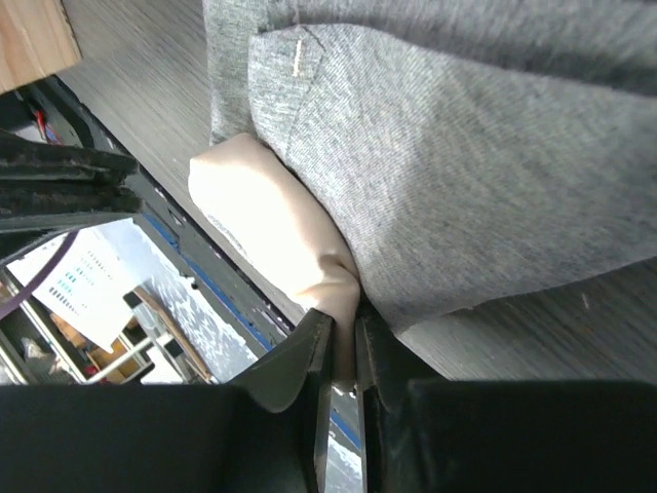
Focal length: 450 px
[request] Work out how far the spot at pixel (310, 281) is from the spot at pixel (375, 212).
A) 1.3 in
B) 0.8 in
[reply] A)
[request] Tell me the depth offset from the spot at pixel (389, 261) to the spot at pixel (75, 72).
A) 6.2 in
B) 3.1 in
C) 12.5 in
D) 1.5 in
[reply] A)
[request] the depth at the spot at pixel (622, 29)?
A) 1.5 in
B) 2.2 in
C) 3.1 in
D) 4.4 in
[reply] B)
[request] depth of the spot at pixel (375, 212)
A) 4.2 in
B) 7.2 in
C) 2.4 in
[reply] A)
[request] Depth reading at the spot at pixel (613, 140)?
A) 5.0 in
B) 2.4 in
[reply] B)
